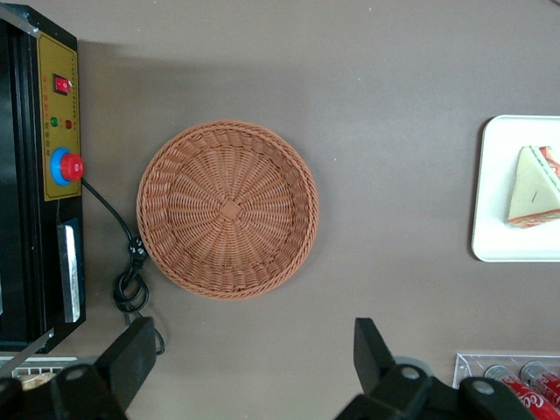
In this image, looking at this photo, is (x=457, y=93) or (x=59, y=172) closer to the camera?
(x=59, y=172)

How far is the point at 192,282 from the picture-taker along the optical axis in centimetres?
57.1

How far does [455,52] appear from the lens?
1.897 ft

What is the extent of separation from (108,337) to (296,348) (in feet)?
1.155

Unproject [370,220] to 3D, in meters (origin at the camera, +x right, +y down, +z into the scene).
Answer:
(0.160, 0.010, 0.616)

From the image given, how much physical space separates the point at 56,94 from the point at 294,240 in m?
0.422

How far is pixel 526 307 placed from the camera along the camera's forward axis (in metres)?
0.655

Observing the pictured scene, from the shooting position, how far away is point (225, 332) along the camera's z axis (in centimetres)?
63.8

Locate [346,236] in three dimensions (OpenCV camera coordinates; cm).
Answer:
(11.6, 4.0, 61.9)

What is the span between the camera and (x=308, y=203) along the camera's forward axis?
555mm

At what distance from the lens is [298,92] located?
578 mm

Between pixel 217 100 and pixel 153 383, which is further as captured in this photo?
pixel 153 383

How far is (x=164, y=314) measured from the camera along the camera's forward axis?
0.628m

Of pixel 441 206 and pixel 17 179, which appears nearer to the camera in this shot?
pixel 17 179

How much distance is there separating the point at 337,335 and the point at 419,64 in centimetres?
51.1

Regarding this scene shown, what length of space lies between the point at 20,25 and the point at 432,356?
2.745ft

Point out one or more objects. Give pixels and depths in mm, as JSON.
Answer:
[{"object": "tray", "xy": [494, 193], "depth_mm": 616}, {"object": "sandwich", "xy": [534, 188], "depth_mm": 593}, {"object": "basket", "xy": [227, 210], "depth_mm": 588}]

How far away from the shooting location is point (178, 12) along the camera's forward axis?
55.2cm
